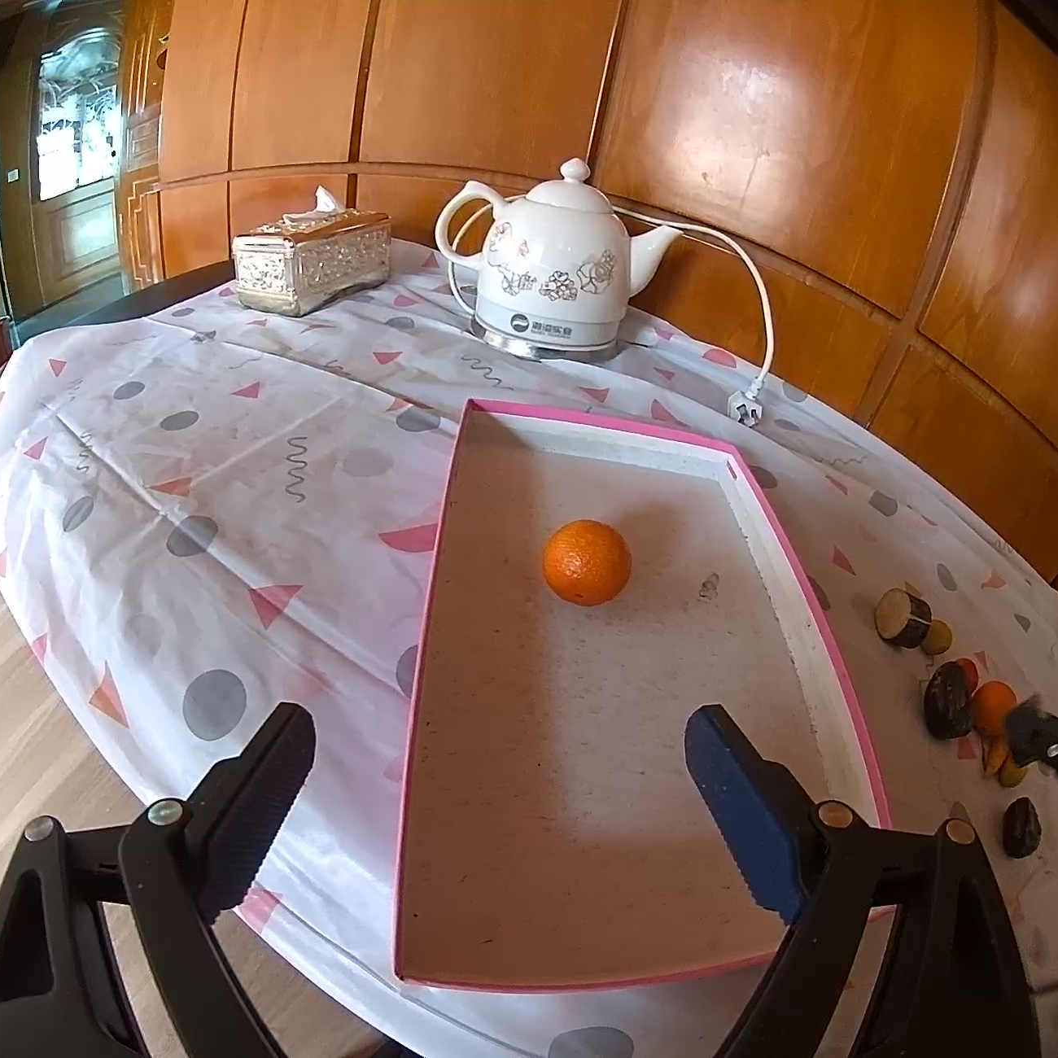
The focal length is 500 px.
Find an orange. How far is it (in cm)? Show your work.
Location: (586, 556)
Edges: (543, 562), (631, 562)
Size in pixels = 631 − 543 = 88 px
Physical size ≈ 3.9 cm
Distance from the camera = focal length × physical size / size in pixels = 500 × 3.9 / 88 = 22.2 cm
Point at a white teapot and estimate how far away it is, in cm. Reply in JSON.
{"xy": [559, 269], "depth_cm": 37.7}
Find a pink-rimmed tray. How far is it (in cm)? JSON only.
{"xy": [564, 854], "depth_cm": 15.4}
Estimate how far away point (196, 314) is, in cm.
46.8
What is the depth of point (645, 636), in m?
0.23
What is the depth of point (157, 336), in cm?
41.9
